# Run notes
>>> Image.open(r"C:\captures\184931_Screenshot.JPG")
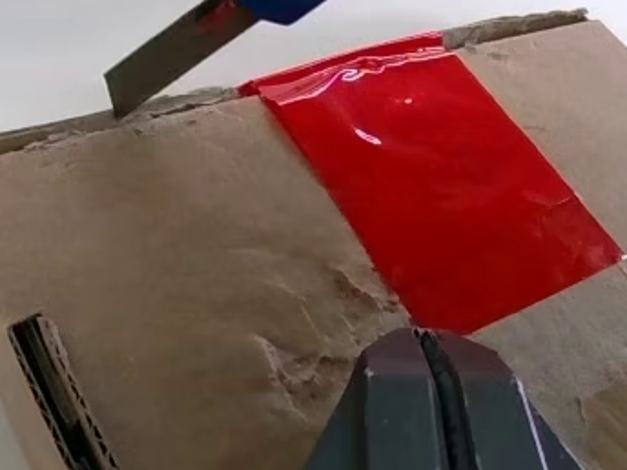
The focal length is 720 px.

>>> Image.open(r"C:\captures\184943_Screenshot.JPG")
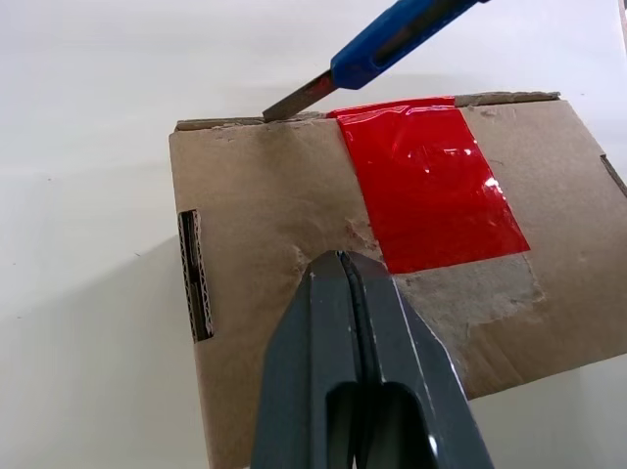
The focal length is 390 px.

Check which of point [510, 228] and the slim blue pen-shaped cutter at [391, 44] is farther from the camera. point [510, 228]
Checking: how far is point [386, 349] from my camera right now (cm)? roughly 6.1 cm
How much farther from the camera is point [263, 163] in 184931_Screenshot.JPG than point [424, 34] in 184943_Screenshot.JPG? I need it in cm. 3.6 cm
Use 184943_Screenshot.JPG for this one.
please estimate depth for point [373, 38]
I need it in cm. roughly 9.7 cm
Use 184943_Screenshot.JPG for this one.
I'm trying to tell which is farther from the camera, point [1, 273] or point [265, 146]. point [1, 273]
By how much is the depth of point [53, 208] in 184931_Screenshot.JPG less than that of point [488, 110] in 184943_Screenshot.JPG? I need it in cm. 2.2 cm
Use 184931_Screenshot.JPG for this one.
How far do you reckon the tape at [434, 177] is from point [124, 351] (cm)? roughly 6.4 cm
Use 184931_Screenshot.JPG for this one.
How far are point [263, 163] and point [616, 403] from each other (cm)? roughly 7.1 cm
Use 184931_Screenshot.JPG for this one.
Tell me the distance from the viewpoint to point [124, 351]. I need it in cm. roughly 10.1 cm
